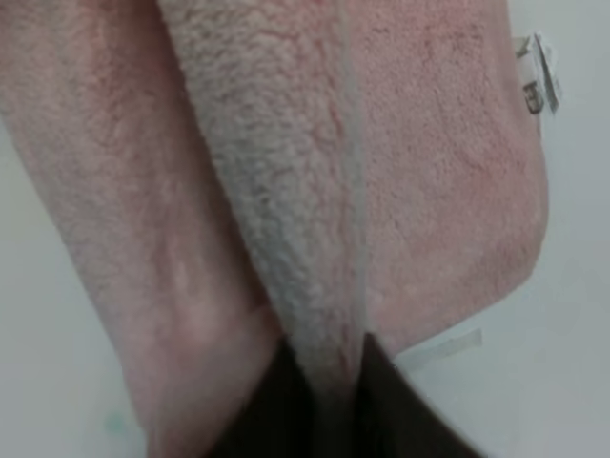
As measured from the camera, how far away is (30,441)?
0.211 meters

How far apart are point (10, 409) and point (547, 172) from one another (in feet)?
0.688

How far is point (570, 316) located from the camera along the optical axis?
0.233m

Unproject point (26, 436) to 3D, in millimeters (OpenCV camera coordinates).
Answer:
(-101, 74, 210)

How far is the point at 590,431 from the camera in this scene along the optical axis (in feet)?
0.828

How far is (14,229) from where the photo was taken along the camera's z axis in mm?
189

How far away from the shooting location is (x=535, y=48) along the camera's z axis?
0.199 m

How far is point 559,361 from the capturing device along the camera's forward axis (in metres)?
0.239

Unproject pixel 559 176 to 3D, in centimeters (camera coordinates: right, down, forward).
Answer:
(9.3, -2.0, 21.5)

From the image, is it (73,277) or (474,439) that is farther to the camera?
(474,439)

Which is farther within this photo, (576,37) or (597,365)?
(597,365)

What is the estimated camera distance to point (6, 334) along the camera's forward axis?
0.198 meters

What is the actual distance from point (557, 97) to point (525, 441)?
142 millimetres

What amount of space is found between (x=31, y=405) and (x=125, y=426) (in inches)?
1.30

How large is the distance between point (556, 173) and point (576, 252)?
0.034 meters

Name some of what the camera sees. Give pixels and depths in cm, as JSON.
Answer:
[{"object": "white care label", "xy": [534, 80], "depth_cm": 20.1}]

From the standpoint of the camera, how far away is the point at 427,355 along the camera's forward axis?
22.8 cm
